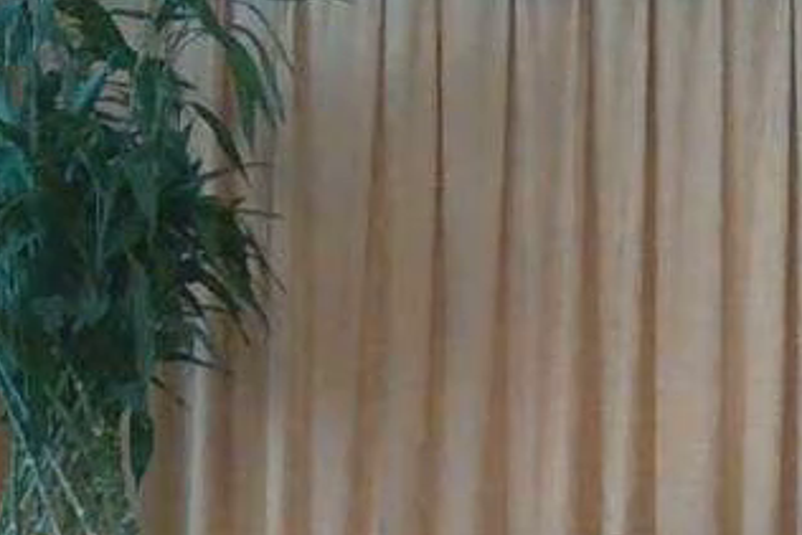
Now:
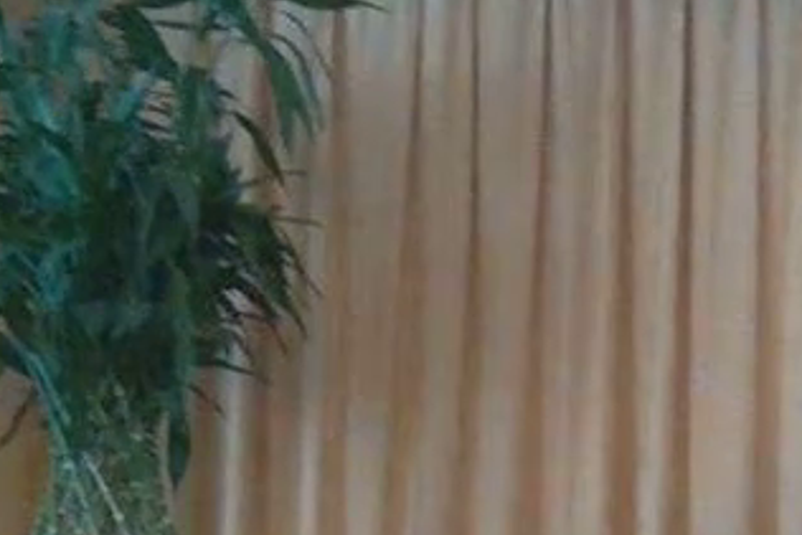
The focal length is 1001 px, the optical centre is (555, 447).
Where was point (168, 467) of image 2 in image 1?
[131, 462]
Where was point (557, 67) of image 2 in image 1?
[520, 57]
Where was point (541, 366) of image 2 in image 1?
[507, 357]
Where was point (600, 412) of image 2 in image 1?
[566, 403]
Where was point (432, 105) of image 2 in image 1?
[396, 95]
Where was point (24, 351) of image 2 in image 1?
out of view
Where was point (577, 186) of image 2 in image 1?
[541, 177]
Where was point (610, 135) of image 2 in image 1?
[574, 126]
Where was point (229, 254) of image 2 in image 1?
[191, 247]
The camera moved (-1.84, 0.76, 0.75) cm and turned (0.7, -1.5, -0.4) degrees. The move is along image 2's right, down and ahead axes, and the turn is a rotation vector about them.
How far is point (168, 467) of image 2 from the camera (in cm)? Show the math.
In image 1: (131, 462)
Lens distortion: small
Without the rotation = (131, 462) rotated by (-0.7, 1.5, 0.4) degrees = (161, 471)
Shift in x = 161 - 168 = -7 px, too small to triangulate
Estimated depth ~ 202.0 cm
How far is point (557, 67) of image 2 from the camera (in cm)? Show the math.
In image 1: (520, 57)
Lens distortion: small
Without the rotation = (520, 57) rotated by (-0.7, 1.5, 0.4) degrees = (549, 71)
Shift in x = 549 - 557 = -8 px, too small to triangulate
Estimated depth ~ 247.2 cm
